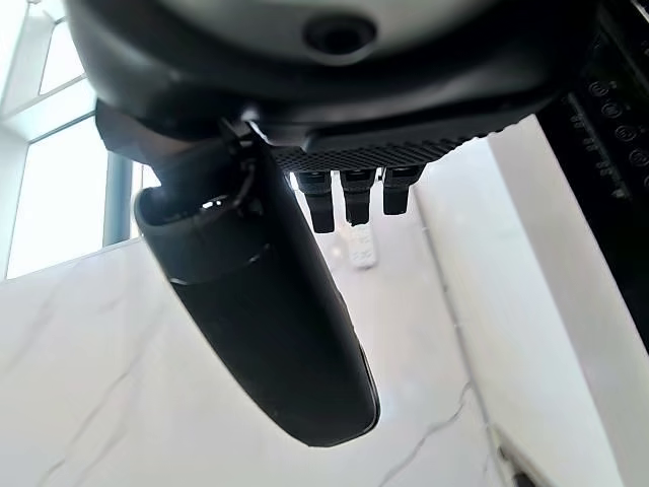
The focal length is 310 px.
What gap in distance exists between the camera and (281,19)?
43 mm

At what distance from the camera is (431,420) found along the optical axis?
2.127ft

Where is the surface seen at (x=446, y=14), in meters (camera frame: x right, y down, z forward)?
(0.018, -0.036, 0.045)

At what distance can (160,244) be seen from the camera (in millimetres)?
62

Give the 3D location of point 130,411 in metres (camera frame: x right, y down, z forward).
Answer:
(-0.531, 0.433, 0.846)

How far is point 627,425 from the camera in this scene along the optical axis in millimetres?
180

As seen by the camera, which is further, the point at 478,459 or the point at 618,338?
the point at 478,459

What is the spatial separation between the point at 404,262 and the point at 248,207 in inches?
28.51

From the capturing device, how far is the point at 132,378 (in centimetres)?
87.1

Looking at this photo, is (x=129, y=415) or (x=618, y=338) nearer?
(x=618, y=338)

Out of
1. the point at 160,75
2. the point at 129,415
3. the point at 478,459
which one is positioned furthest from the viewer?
the point at 129,415

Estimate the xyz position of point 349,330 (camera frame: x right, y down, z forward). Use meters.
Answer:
(0.007, 0.020, 0.082)

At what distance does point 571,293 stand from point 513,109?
20.8 centimetres

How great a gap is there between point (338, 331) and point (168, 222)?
0.150ft

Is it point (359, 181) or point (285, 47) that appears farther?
point (359, 181)

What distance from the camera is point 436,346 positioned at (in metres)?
0.68

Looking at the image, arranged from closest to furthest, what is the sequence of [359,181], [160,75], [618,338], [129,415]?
[160,75] < [359,181] < [618,338] < [129,415]

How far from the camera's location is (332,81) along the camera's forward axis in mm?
51

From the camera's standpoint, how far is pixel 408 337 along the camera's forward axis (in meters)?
0.71

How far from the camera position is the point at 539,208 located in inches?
8.90

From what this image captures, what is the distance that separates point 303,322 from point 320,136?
41mm

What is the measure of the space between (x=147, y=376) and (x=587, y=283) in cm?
98.5

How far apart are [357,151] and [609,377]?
0.749ft
